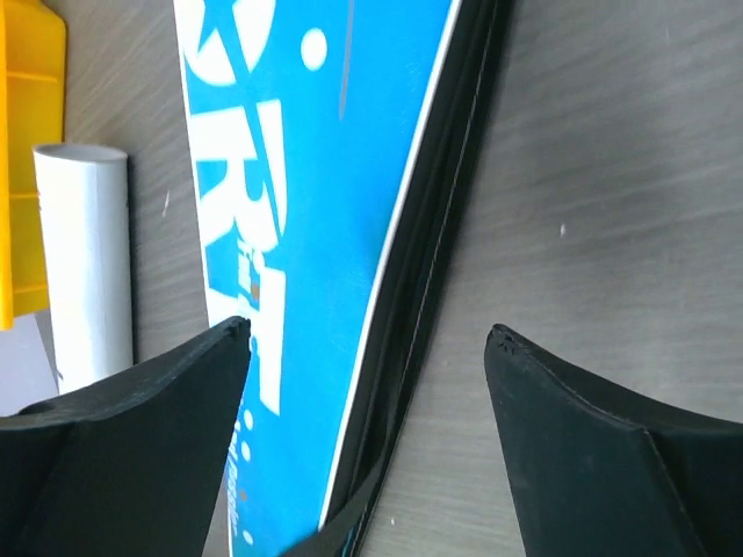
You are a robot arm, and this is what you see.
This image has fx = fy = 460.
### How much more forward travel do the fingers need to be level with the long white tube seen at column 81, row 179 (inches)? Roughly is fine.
8 inches

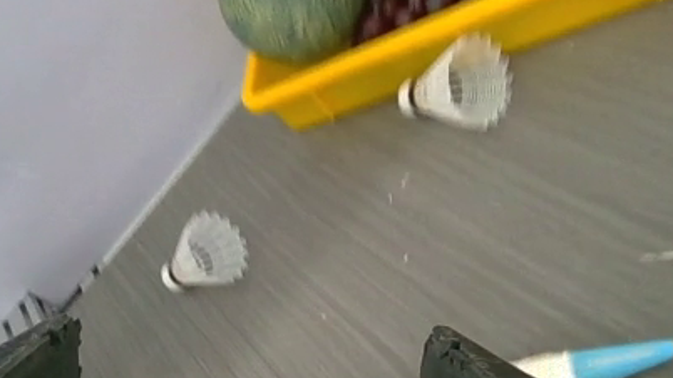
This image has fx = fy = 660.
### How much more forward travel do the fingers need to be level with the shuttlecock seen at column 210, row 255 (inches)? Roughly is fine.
11 inches

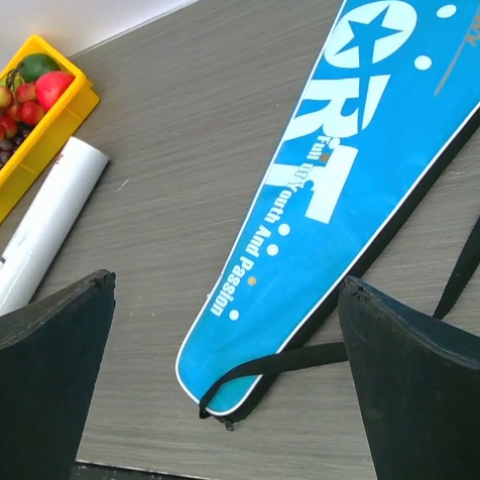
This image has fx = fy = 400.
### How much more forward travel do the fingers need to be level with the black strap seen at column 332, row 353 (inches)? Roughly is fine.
3 inches

